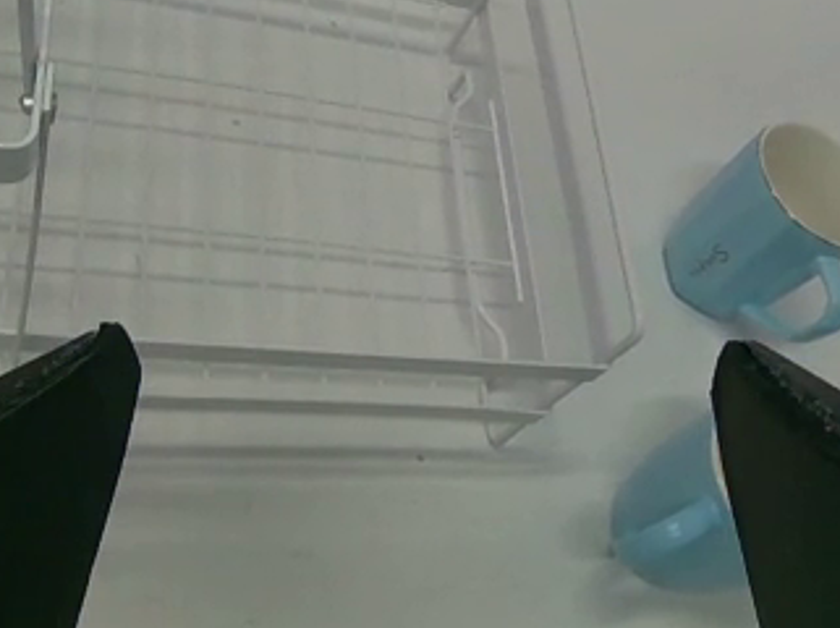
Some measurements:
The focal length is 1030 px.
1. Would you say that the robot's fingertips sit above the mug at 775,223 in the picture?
No.
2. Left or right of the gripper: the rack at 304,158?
Easy: left.
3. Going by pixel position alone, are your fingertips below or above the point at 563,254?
In the picture, the fingertips are below the point at 563,254.
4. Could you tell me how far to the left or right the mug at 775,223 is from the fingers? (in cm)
My estimate is 16.7cm right.
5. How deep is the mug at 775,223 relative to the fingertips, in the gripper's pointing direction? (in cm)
Roughly 26.9cm ahead of the tips.
